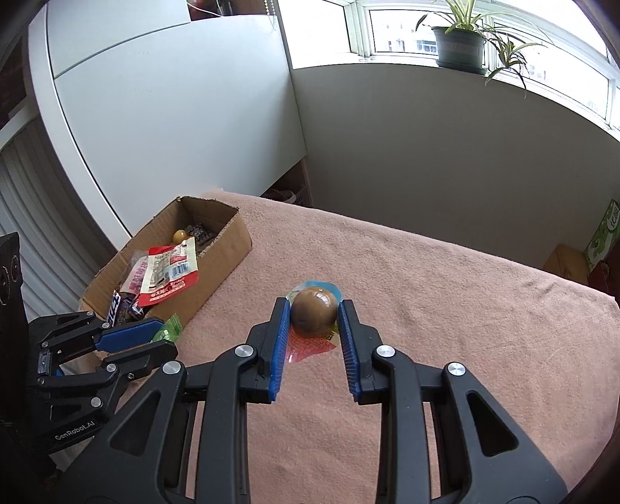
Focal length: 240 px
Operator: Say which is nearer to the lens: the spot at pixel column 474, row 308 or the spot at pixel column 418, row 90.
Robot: the spot at pixel column 474, row 308
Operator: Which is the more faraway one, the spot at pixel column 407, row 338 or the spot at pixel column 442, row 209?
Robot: the spot at pixel column 442, row 209
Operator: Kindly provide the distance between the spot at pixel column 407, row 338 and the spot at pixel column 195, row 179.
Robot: 19.3 inches
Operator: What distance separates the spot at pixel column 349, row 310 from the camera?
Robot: 4.3 inches
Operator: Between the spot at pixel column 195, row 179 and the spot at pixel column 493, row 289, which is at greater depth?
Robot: the spot at pixel column 195, row 179
